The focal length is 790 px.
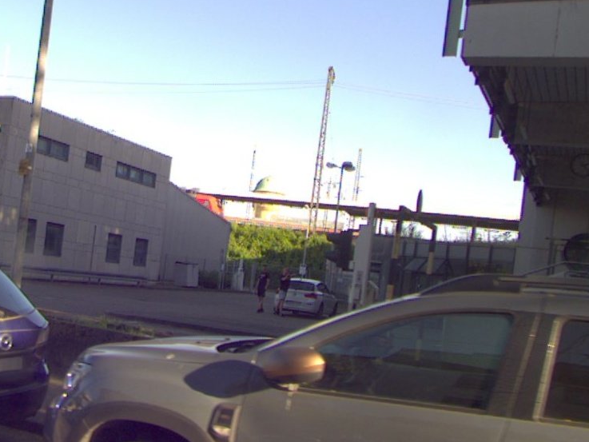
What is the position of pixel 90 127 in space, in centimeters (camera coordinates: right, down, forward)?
(-885, -399, 3371)

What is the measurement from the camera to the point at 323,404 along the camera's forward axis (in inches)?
136

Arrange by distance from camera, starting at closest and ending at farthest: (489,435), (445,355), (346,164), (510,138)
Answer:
1. (489,435)
2. (445,355)
3. (510,138)
4. (346,164)

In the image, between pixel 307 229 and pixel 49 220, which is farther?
pixel 307 229

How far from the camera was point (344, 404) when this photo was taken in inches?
137

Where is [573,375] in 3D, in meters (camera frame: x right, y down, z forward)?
(1.05, 0.59, 3.38)

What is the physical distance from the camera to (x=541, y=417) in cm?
331

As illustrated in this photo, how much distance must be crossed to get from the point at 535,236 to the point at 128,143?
18.0 meters

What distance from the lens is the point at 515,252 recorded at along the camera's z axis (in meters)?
36.7

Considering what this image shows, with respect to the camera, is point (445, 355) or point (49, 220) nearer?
point (445, 355)

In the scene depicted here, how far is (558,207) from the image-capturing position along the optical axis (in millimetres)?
35642

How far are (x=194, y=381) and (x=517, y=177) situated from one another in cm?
2841

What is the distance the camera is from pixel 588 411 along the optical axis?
3.31 meters

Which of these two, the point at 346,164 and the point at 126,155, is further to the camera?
the point at 346,164

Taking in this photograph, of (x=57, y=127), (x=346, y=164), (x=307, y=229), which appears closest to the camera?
(x=57, y=127)

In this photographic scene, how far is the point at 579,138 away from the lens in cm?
2250

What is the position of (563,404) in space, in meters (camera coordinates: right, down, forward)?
(1.01, 0.69, 3.36)

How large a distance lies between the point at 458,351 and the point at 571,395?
442mm

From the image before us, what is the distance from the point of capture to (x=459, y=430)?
11.0 feet

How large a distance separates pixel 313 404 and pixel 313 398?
0.03m

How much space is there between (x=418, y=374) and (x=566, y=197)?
33208 millimetres

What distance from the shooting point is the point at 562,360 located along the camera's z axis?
351 cm

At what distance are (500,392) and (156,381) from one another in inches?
58.8
